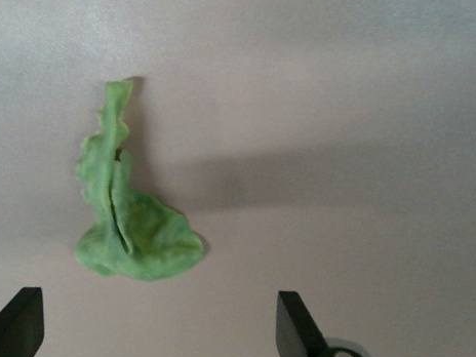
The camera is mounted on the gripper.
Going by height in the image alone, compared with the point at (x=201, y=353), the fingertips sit higher.
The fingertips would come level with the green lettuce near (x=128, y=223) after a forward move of 70 mm.
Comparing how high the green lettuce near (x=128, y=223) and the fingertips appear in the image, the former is higher.
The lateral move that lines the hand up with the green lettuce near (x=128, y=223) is 23 mm to the left.
